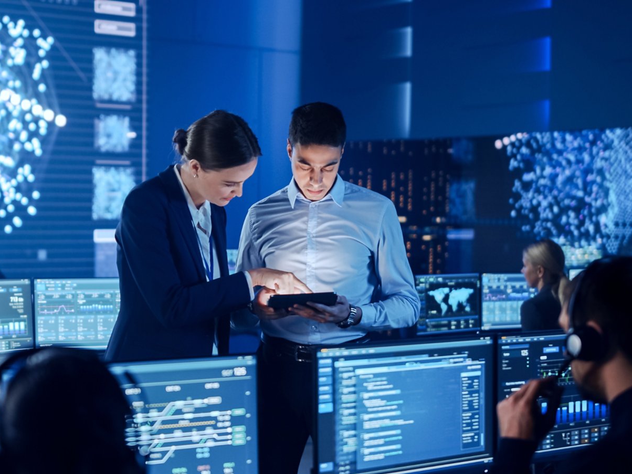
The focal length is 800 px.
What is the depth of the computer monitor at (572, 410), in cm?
203.3
